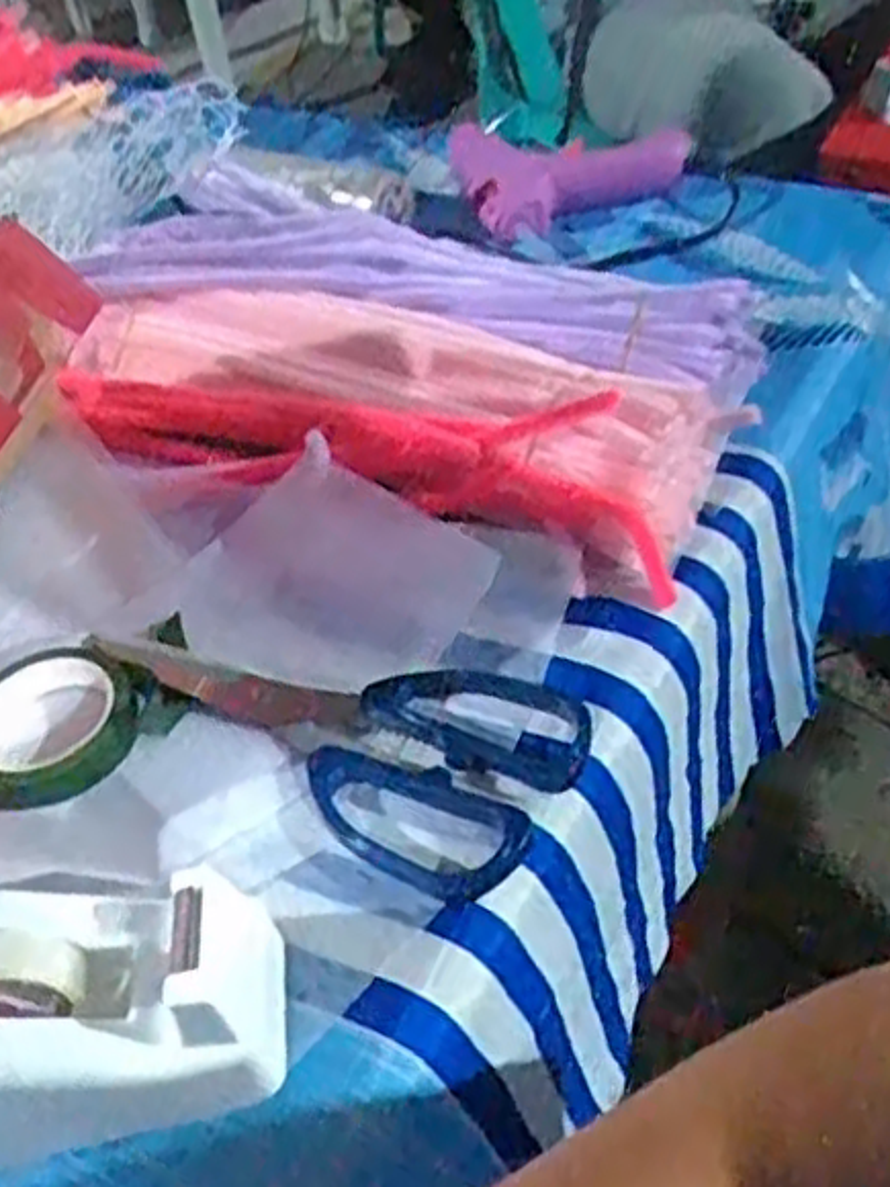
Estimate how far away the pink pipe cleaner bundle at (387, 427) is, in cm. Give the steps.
Opposite edges: (87, 327), (700, 501)
True size ≈ 24.9 cm
Size in the image = √((700 - 87)² + (501 - 327)²) = 637 px
Focal length ≈ 1220 px
Distance from the camera = focal length × true size / size in the image = 1220 × 24.9 / 637 = 47.7 cm
